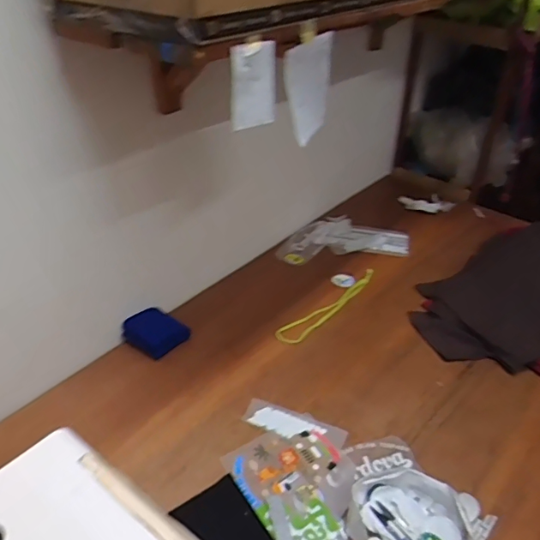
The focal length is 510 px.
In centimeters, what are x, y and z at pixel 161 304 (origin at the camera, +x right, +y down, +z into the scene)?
(-26.0, 8.7, 123.2)

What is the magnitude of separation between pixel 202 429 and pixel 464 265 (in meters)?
1.000

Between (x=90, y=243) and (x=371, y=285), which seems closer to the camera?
(x=90, y=243)

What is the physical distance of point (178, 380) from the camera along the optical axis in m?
1.039

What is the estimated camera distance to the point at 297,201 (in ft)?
4.978

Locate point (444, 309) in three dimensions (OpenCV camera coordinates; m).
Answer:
(0.421, 0.097, 1.205)

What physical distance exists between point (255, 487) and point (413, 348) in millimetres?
507

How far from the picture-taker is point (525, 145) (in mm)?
2040

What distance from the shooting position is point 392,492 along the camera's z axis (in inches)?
33.07

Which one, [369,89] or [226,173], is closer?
[226,173]

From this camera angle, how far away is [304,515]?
0.821 meters

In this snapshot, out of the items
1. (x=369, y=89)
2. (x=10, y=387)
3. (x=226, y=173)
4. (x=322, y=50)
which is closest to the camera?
(x=322, y=50)

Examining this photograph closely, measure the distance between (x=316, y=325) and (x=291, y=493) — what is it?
43.9cm

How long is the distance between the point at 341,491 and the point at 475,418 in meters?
0.337

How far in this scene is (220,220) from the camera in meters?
1.359

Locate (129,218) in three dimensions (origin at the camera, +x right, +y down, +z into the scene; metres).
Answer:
(-0.317, -0.114, 1.180)

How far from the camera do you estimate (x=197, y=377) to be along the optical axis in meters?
1.041

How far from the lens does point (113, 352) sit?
45.60 inches

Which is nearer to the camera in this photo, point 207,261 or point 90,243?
point 90,243

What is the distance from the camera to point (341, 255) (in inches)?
57.37

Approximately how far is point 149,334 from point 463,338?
707 mm

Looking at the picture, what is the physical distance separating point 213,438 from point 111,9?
2.327ft

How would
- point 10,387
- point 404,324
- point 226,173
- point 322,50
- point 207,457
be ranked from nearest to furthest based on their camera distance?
point 322,50 → point 207,457 → point 10,387 → point 404,324 → point 226,173
